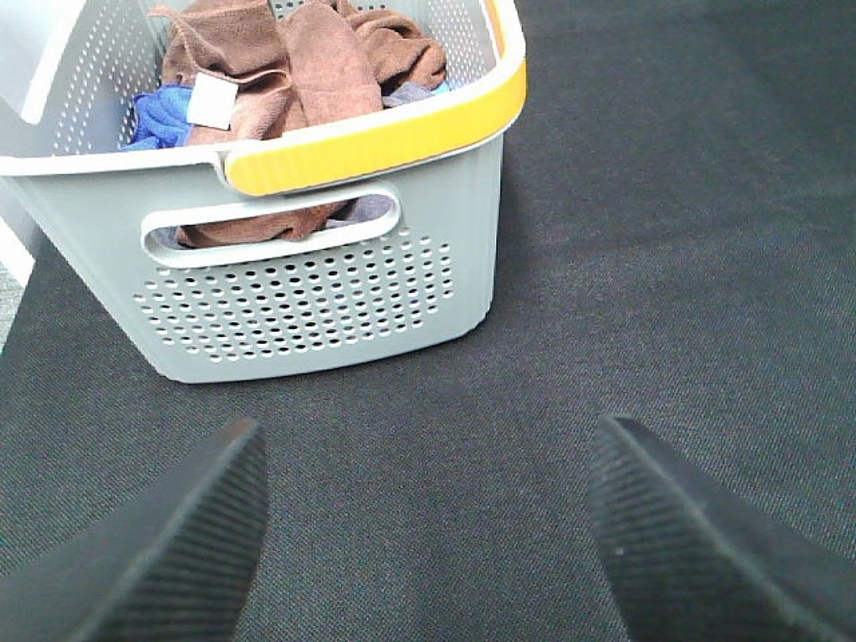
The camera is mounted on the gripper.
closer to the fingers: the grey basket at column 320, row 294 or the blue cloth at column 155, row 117 grey basket
